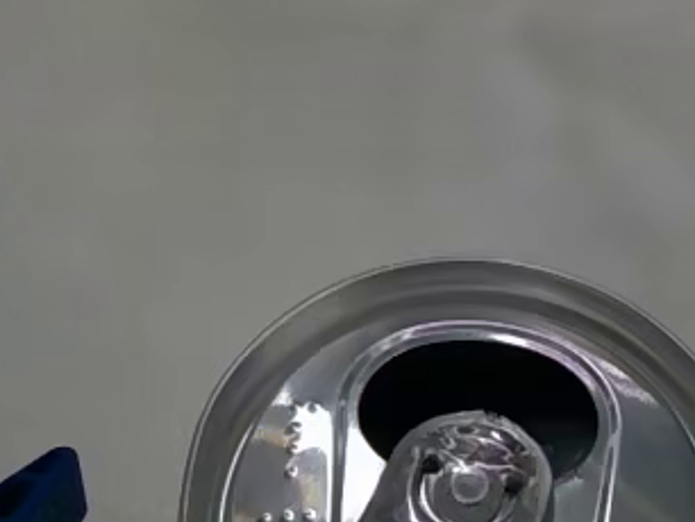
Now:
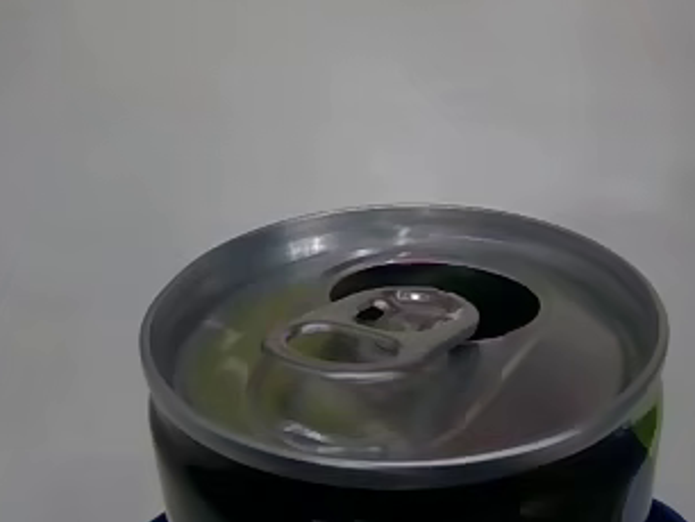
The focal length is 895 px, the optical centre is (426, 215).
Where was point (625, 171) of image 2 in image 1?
[409, 206]
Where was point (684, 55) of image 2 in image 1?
[482, 107]
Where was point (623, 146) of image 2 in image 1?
[409, 185]
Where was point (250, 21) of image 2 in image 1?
[28, 97]
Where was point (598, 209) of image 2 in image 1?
[374, 243]
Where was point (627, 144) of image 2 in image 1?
[414, 183]
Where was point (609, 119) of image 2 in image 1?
[396, 162]
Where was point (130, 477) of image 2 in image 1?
out of view
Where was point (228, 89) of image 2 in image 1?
out of view
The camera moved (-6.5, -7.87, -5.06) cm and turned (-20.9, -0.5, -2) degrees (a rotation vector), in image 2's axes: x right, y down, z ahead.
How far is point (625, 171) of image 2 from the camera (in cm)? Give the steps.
In image 1: (409, 206)
Lens distortion: small
Without the rotation = (409, 206) rotated by (20.9, 0.5, 2) degrees = (422, -138)
Parallax in y = -138 - 171 = -309 px
Pixels from centre = -138 - 215 = -353 px
Depth = (focal length * move down - pixels from centre * move ahead) / parallax = (895 * (-7.87) - (-353) * (-5.06)) / (-309) = (-7043.65 - 1786.18) / (-309) = -8829.83 / (-309) = 28.6 cm
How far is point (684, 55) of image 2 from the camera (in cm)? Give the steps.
In image 1: (482, 107)
Lens distortion: small
Without the rotation = (482, 107) rotated by (20.9, 0.5, 2) degrees = (508, -254)
Parallax in y = -254 - 55 = -309 px
Pixels from centre = -254 - 215 = -469 px
Depth = (focal length * move down - pixels from centre * move ahead) / parallax = (895 * (-7.87) - (-469) * (-5.06)) / (-309) = (-7043.65 - 2373.14) / (-309) = -9416.79 / (-309) = 30.5 cm
